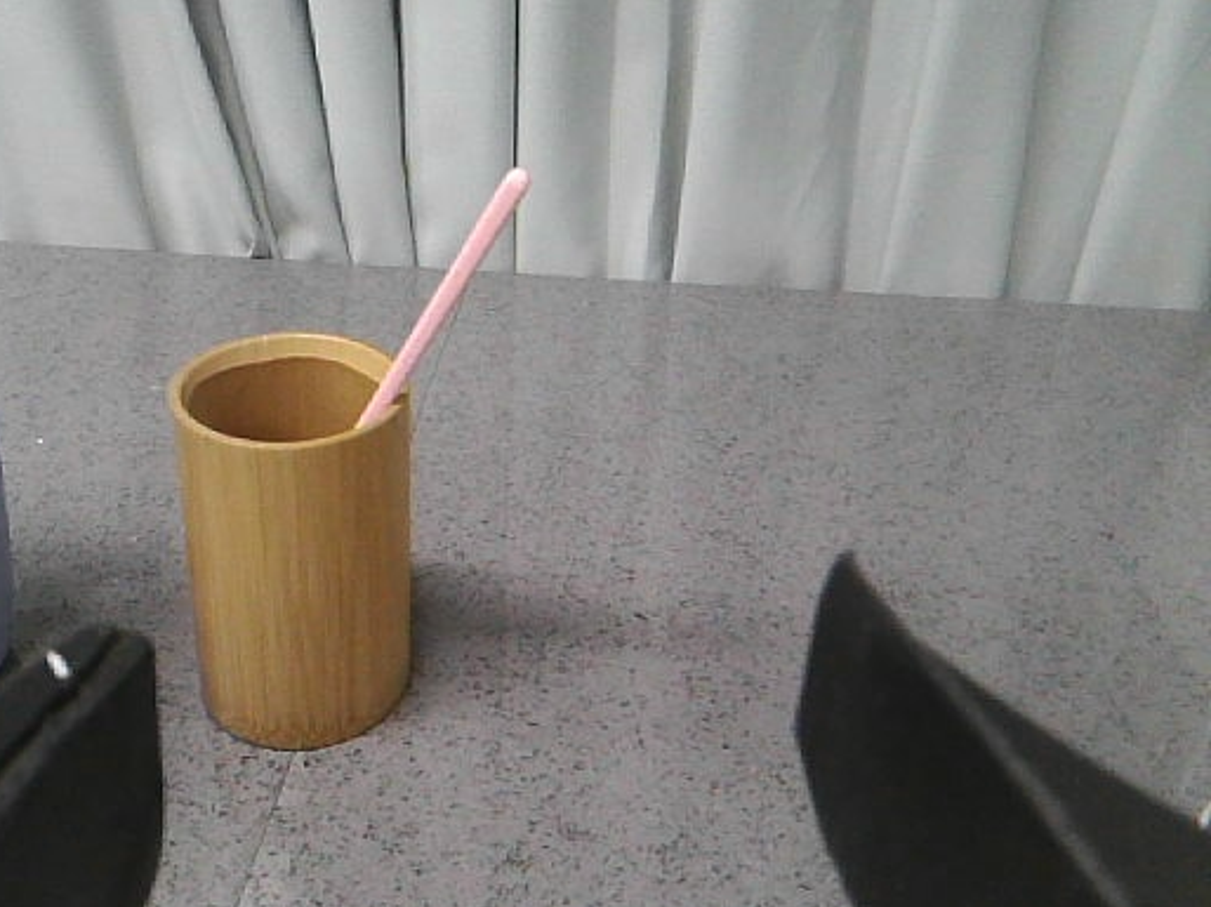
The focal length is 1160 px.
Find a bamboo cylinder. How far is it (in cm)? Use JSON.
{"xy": [298, 498], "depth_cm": 37.0}
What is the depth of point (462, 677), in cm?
45.7
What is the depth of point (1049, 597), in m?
0.501
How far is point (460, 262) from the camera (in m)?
0.354
